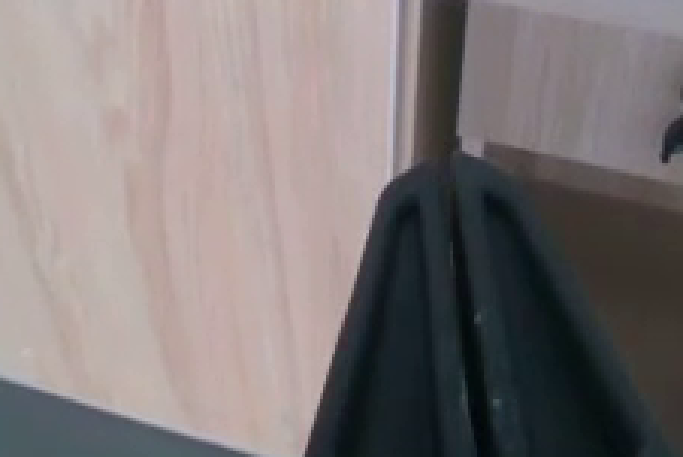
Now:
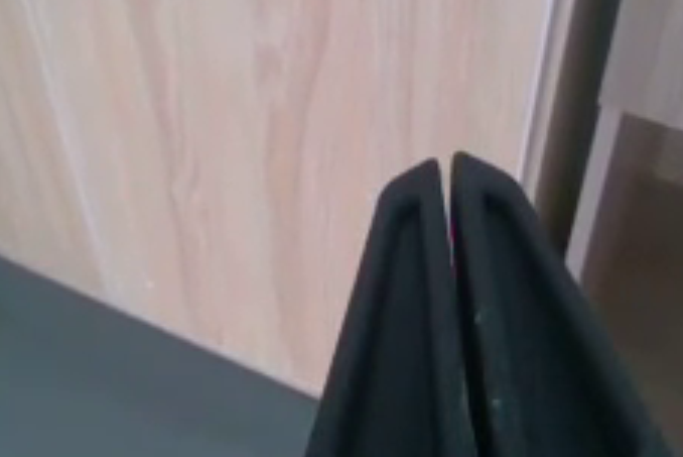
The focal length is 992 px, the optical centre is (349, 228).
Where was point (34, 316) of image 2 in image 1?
out of view
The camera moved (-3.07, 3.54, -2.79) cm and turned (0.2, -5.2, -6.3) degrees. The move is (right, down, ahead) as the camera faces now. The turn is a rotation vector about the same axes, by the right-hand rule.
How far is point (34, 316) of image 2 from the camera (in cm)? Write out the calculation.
Match in image 1: out of view, so can't triangulate
Estimated depth ≈ 109.0 cm
